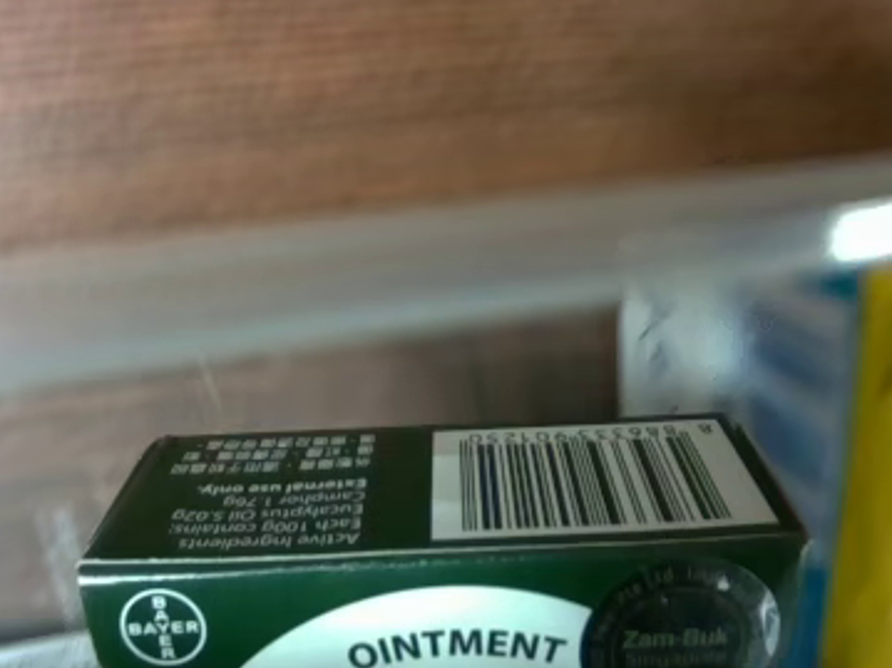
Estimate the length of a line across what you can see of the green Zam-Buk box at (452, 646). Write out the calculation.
Real size: about 5.8 cm
Opposite edges: (95, 646), (773, 646)
Apparent size = 773 - 95 = 678 px
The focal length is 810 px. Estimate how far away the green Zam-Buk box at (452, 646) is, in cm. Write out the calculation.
Distance = focal length * real size / apparent size = 810 * 5.8 / 678 = 6.9 cm
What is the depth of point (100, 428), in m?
0.144
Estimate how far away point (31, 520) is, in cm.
14.7
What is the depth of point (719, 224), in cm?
14.9
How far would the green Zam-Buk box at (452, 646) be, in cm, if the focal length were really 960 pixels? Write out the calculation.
Distance = focal length * real size / apparent size = 960 * 5.8 / 678 = 8.2 cm
